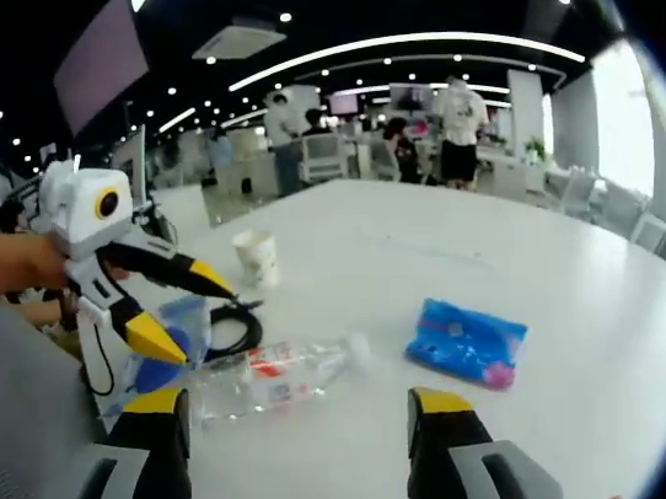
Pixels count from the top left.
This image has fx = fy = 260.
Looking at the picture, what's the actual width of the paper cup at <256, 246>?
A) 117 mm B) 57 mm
B
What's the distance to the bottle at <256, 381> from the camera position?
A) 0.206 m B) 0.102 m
A
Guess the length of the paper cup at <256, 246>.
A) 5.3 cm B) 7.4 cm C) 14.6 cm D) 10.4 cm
D
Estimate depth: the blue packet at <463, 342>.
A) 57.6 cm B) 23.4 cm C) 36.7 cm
B
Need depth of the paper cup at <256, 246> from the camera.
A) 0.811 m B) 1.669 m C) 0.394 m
C
